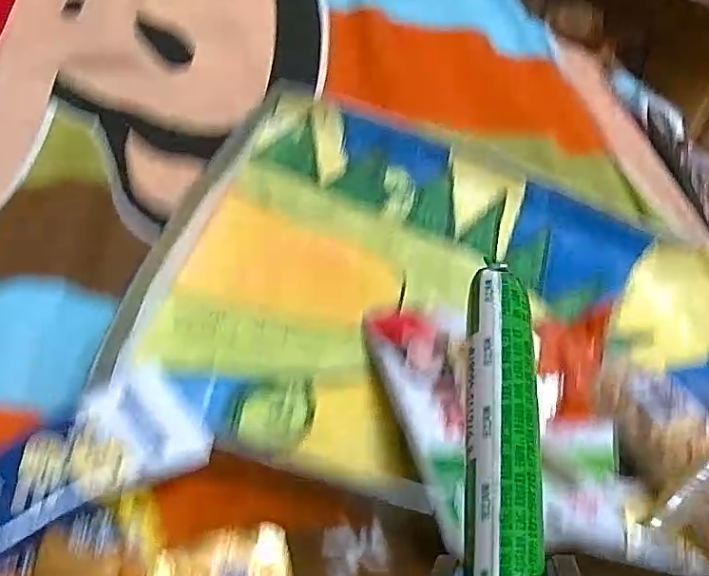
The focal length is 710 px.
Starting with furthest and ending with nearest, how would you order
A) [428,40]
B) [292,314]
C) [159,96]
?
[428,40] → [159,96] → [292,314]

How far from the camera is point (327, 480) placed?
10.33 inches

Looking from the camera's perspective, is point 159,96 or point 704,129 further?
point 704,129

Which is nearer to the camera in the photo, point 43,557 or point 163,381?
point 43,557

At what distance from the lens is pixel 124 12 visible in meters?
0.390

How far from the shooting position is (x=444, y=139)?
1.427ft

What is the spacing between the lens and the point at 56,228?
0.322 meters

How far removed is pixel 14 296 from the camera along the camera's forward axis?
0.290m

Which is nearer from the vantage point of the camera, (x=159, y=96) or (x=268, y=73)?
(x=159, y=96)

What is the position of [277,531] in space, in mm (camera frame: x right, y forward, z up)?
(-30, 245, -87)

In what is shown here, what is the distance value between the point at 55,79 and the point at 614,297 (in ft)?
1.181

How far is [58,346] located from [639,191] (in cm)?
40.2

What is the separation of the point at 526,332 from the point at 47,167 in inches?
10.80

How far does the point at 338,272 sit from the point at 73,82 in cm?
18.7

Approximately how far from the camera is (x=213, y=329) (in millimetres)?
329

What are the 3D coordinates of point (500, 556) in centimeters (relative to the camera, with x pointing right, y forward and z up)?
(2.8, 13.2, -5.4)

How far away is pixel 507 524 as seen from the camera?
13.7 cm

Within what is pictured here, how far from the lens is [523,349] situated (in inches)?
6.48

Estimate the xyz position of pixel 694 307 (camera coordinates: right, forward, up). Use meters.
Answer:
(0.222, 0.426, -0.008)

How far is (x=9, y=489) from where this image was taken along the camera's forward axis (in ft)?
0.688

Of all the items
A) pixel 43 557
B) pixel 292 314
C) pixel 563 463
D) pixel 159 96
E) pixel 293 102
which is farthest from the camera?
pixel 293 102

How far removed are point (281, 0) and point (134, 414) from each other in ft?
1.056

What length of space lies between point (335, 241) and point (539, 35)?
28.0 cm
